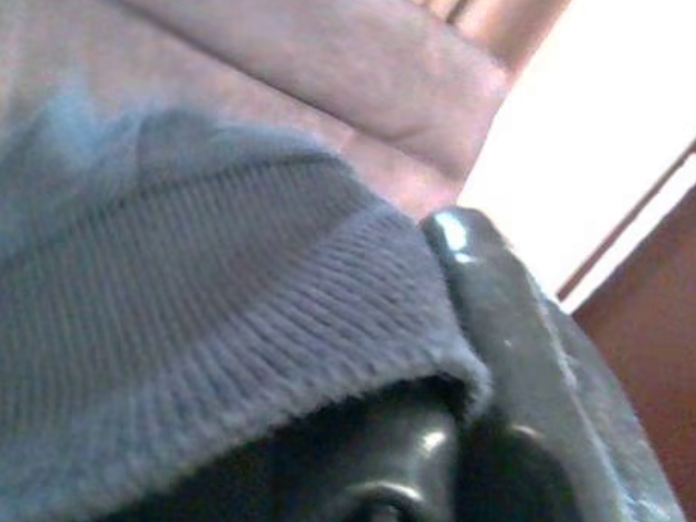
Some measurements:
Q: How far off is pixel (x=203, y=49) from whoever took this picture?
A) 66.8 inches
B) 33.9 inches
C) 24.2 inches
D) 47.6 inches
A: B
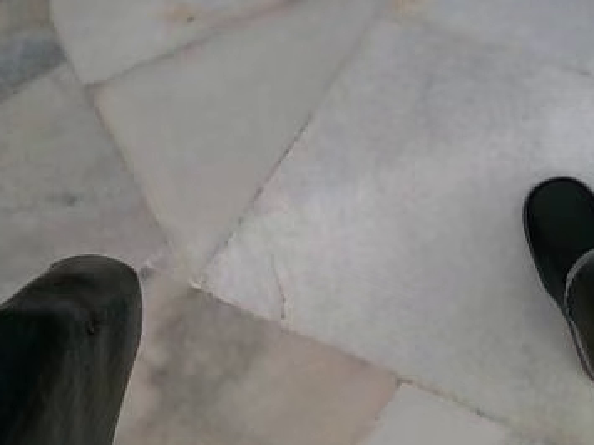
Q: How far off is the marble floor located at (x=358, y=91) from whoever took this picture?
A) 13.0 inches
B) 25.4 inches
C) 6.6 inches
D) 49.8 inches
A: B
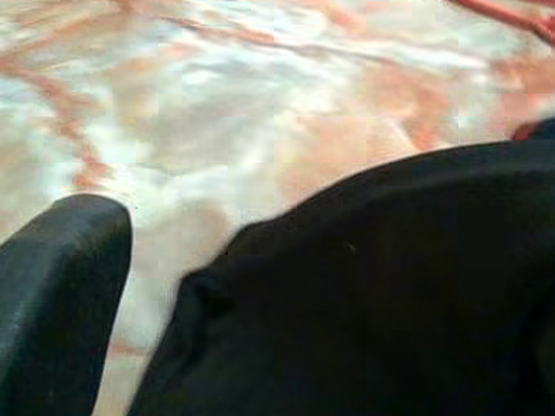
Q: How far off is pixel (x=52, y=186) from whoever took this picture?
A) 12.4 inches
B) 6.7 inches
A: A
